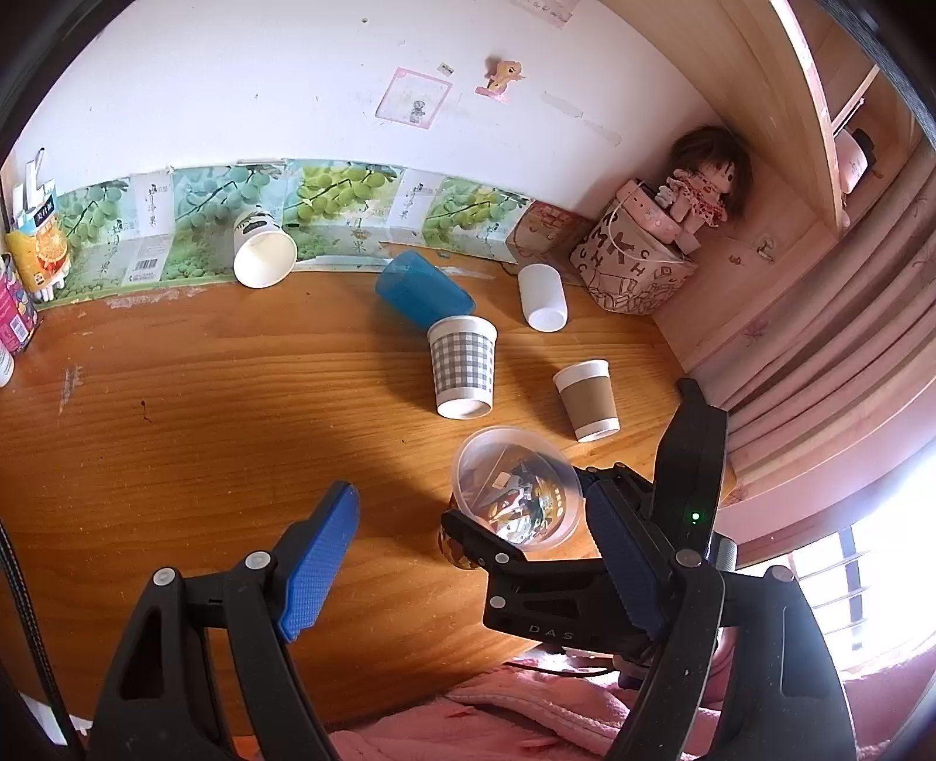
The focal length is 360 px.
Q1. Which way should the wrist camera pan, left or right, to push the patterned bag at (629,270) out of the image soonest?
A1. left

Q2. Which side of the white cup at (264,252) do I nudge, left or right, so it ends up closer to the middle of the image?
A2. left

Q3. If the white cup at (264,252) and the blue cup at (417,289) got mixed up and traded places, where would the white cup at (264,252) sit relative to the blue cup at (417,289) afterward, right or left?
A3. right

Q4. Is this statement false or true: the patterned bag at (629,270) is smaller than the white cup at (264,252) in real life?
A4. false

